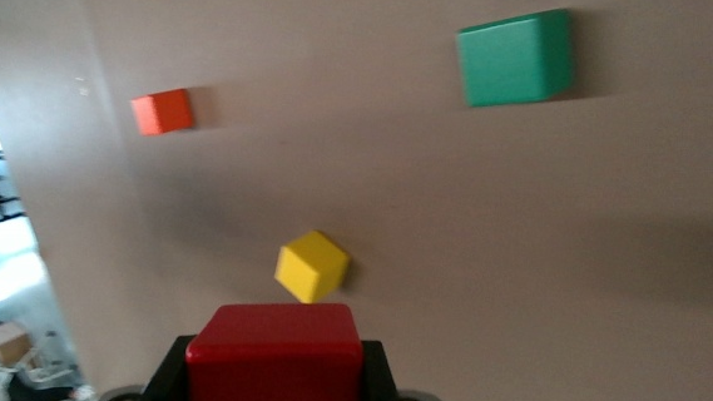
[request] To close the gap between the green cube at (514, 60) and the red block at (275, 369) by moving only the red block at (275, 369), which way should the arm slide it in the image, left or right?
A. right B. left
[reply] A
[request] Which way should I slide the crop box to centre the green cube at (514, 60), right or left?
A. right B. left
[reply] A
